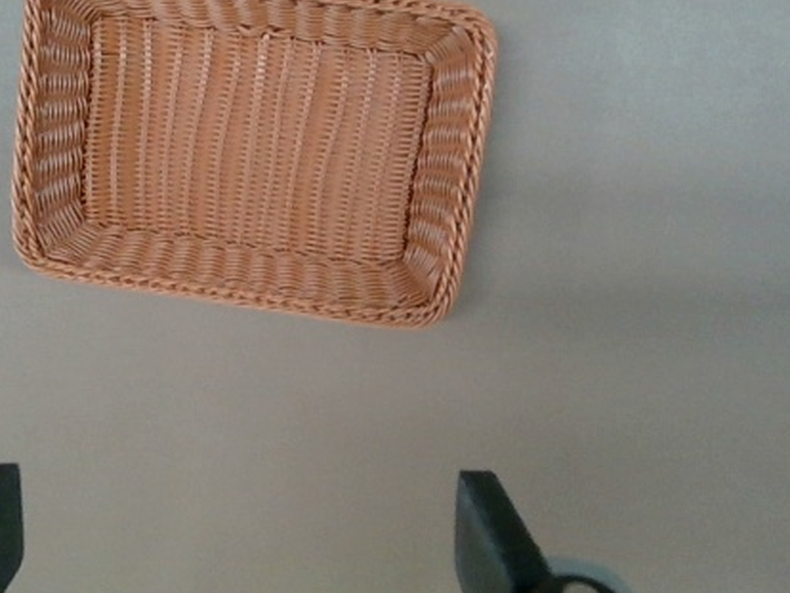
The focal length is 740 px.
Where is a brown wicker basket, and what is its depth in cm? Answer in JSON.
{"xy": [249, 138], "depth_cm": 60.5}
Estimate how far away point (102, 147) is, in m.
0.610
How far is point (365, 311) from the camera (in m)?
0.575
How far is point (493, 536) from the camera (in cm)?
12.2
